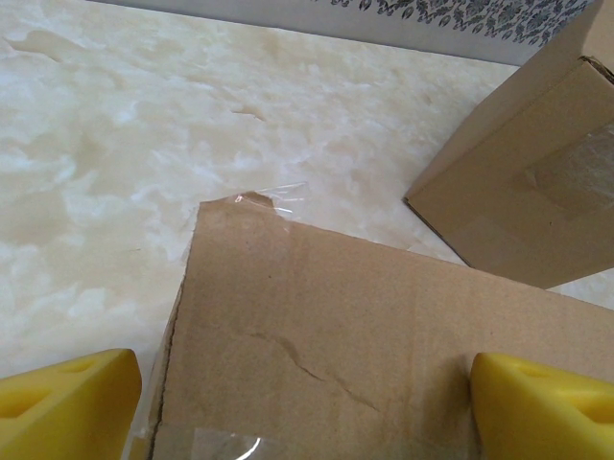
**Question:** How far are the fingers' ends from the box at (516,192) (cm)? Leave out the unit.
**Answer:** 24.6

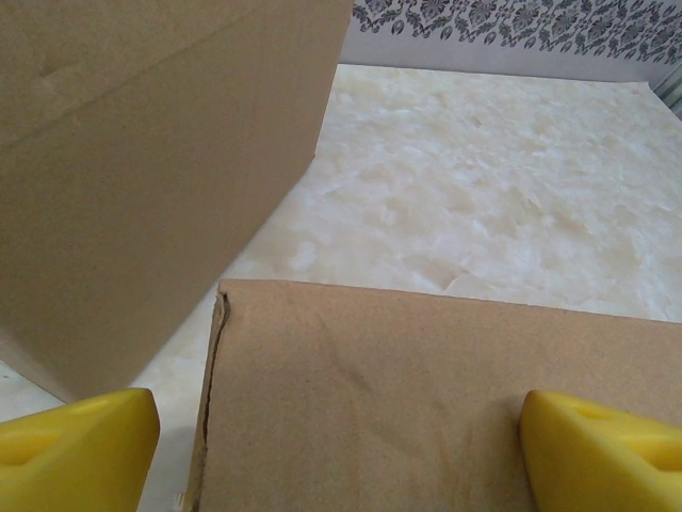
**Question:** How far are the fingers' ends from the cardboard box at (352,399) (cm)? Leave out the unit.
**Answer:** 0.5

